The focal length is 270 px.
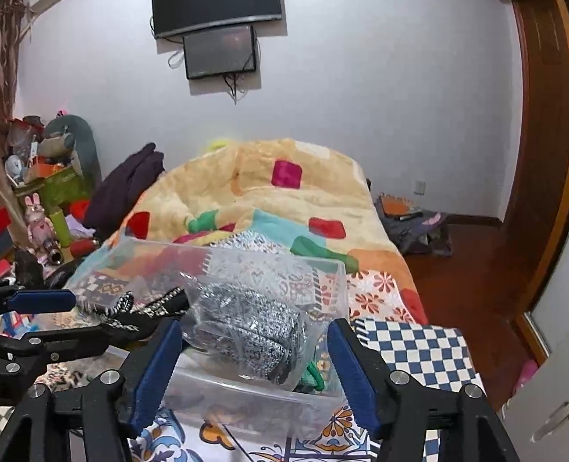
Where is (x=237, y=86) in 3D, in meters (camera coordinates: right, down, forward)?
(-0.243, -0.829, 1.377)

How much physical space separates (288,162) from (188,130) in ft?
3.27

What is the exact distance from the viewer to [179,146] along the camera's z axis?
153.4 centimetres

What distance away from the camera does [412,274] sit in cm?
128.4

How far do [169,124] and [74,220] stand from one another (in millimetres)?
819

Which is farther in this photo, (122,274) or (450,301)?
(450,301)

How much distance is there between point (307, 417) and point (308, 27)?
1.65 meters

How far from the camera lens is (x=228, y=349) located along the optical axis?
0.14 meters

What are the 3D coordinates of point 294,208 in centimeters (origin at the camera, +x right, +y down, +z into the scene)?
(2.6, -5.5, 66.9)

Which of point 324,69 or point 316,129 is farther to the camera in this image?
point 316,129

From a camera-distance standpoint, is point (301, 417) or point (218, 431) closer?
point (301, 417)

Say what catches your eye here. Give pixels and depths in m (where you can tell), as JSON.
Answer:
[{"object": "screen", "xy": [221, 50], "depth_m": 1.200}, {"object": "braided pouch", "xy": [155, 306]}, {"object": "yellow patchwork blanket", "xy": [260, 195], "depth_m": 0.699}]

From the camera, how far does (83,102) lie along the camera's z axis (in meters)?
1.31

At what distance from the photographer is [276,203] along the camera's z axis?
66.4 centimetres

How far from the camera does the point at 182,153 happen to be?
155.8cm

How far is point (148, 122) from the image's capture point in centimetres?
144.2

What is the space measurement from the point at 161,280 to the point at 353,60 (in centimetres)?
153.5

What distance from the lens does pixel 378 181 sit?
165.8 centimetres
